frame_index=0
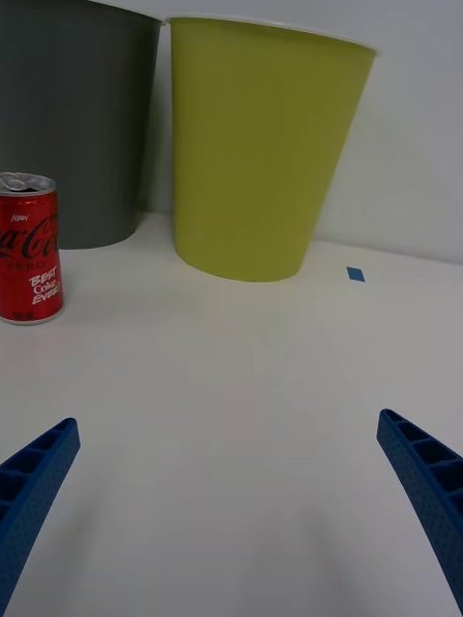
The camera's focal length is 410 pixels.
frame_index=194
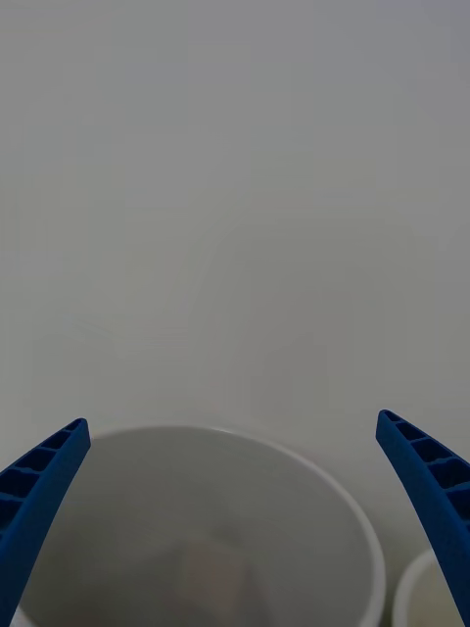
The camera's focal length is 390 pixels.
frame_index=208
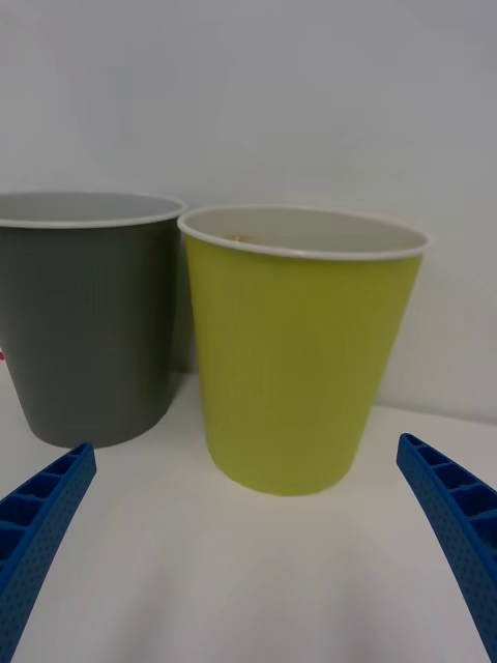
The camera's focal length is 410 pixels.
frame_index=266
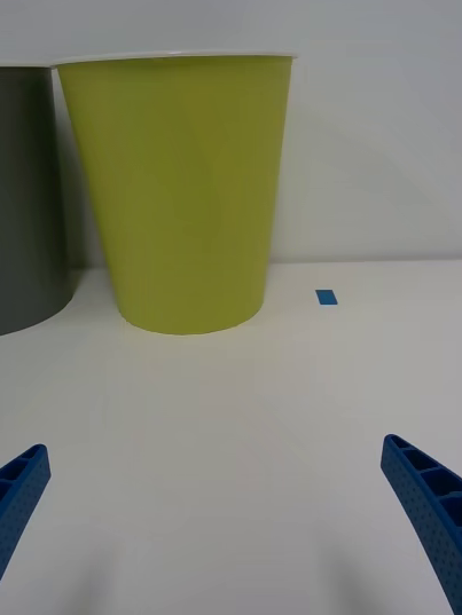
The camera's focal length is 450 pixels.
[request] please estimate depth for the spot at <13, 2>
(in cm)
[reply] around 45 centimetres
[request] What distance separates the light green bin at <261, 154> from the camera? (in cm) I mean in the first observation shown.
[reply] around 36 centimetres
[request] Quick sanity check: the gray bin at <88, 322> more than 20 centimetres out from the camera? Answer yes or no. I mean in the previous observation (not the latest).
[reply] yes
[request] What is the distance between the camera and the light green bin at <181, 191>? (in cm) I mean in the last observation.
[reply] around 36 centimetres
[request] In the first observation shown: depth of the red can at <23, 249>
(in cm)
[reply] around 28 centimetres
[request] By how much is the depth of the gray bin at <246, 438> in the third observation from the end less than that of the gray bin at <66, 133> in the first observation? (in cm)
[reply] 7 centimetres
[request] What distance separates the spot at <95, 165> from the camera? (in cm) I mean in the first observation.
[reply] around 41 centimetres
